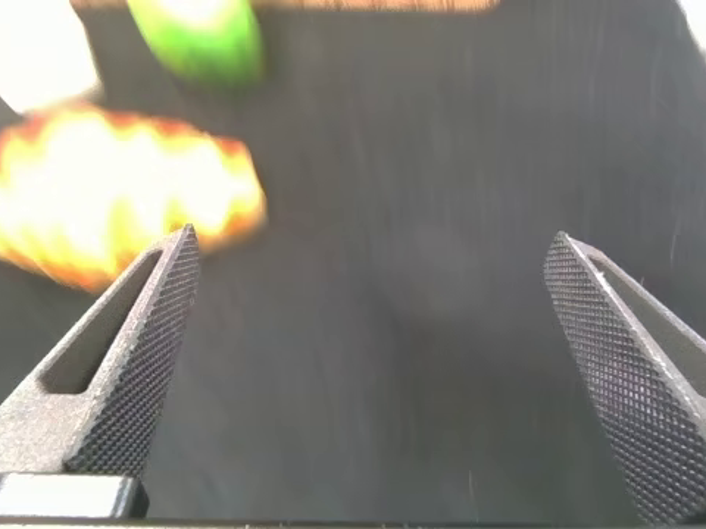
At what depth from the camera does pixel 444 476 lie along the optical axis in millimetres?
209

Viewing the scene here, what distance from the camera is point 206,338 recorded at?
23.7 centimetres

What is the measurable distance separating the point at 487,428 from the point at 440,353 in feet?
0.131

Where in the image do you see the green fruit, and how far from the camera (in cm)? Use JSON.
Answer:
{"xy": [199, 36], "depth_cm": 27.6}

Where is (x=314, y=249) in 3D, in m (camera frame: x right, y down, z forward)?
(-0.022, -0.008, 0.263)

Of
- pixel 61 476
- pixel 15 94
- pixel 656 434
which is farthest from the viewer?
pixel 15 94

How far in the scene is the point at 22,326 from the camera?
0.776 feet

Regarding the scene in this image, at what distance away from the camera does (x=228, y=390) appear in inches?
8.85

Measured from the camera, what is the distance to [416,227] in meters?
0.272

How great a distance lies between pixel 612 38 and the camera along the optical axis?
0.353 m

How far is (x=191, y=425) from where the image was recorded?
0.217 m

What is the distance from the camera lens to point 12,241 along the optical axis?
8.80 inches

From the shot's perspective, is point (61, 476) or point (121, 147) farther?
point (121, 147)

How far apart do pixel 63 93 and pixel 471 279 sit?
283mm

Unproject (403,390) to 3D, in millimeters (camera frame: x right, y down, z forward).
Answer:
(24, 60, 227)

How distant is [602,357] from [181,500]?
0.181m

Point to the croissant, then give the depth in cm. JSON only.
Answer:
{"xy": [97, 187], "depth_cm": 22.4}

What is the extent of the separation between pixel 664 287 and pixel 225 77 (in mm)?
286

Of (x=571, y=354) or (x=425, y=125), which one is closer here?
(x=571, y=354)
